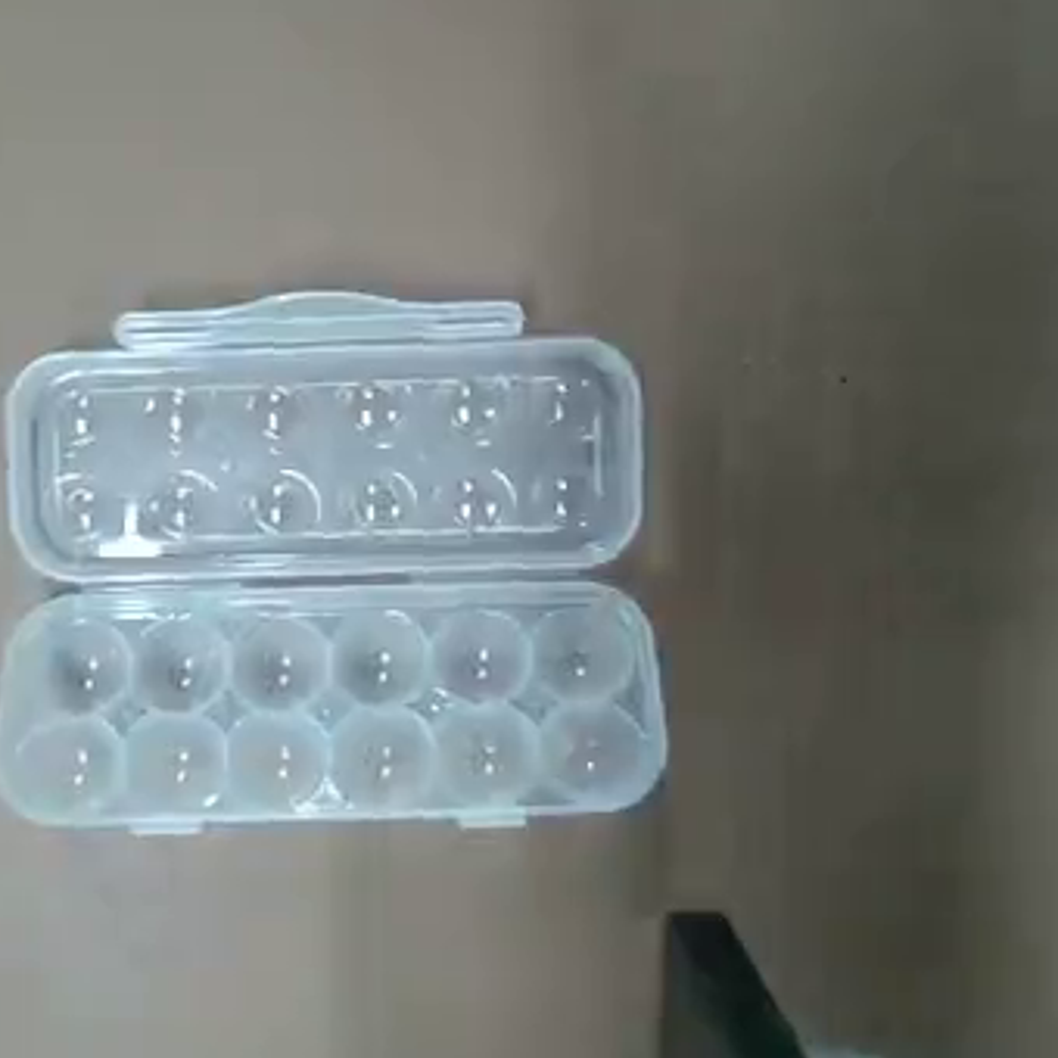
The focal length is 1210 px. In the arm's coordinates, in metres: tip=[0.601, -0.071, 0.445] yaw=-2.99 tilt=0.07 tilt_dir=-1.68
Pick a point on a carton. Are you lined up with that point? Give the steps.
Carton: pixel (328, 574)
Spot straight below the gripper: (361, 588)
Error right in the image ≈ -0.016 m
Error up in the image ≈ 0.007 m
Image right, in the arm's axes = (cos(yaw), sin(yaw)) = (cos(-2.99), sin(-2.99)) = (-0.989, -0.151)
Image up, in the arm's axes = (-sin(yaw), cos(yaw)) = (0.151, -0.989)
Move = error right * image right + error up * image up = -0.016 * (-0.989, -0.151) + 0.007 * (0.151, -0.989) = (0.017, -0.005) m
New position = tip + move = (0.601, -0.071) + (0.017, -0.005) = (0.618, -0.076) m
Length of the move = sqrt(0.017^2 + (-0.005)^2) = 0.018 m
Lined up (within 0.02 m)? 0.018 < 0.02, so yes
